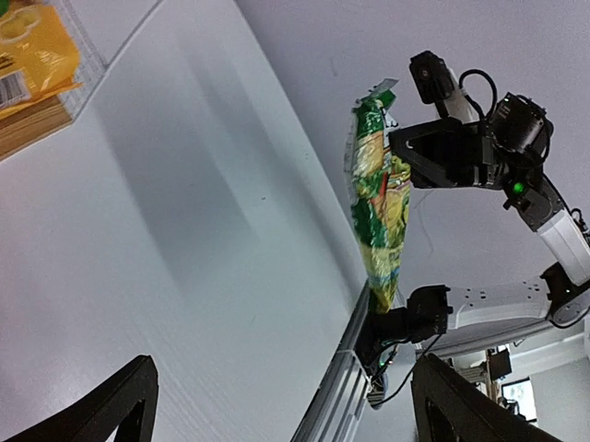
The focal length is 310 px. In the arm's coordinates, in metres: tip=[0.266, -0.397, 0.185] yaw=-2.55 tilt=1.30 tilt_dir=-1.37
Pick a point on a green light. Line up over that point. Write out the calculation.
Green light: at (518, 188)
Going straight down, the gripper lands at: (89, 376)
Offset right in the image ≈ 0.244 m
Offset up in the image ≈ 0.189 m
Image right, in the arm's axes = (cos(yaw), sin(yaw)) = (cos(-2.55), sin(-2.55)) = (-0.830, -0.558)
Image up, in the arm's axes = (-sin(yaw), cos(yaw)) = (0.558, -0.830)
Move = offset right × image right + offset up × image up = 0.244 × (-0.830, -0.558) + 0.189 × (0.558, -0.830) = (-0.097, -0.293) m
Target = tip + move = (0.266, -0.397) + (-0.097, -0.293) = (0.169, -0.690) m
Distance to move = √((-0.097)² + (-0.293)²) = 0.309 m
Lined up before moving (within 0.02 m)? 0.309 ≥ 0.02, so no
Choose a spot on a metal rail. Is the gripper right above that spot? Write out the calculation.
Metal rail: at (336, 396)
Going straight down, the gripper lands at: (89, 376)
Offset right in the image ≈ 0.334 m
Offset up in the image ≈ 0.022 m (measured parallel to the ground, though from here the point appears below the landing spot)
Image right, in the arm's axes = (cos(yaw), sin(yaw)) = (cos(-2.55), sin(-2.55)) = (-0.830, -0.558)
Image up, in the arm's axes = (-sin(yaw), cos(yaw)) = (0.558, -0.830)
Move = offset right × image right + offset up × image up = 0.334 × (-0.830, -0.558) + 0.022 × (0.558, -0.830) = (-0.265, -0.205) m
Target = tip + move = (0.266, -0.397) + (-0.265, -0.205) = (0.001, -0.602) m
Distance to move = √((-0.265)² + (-0.205)²) = 0.335 m
Lined up (within 0.02 m)? 0.335 ≥ 0.02, so no
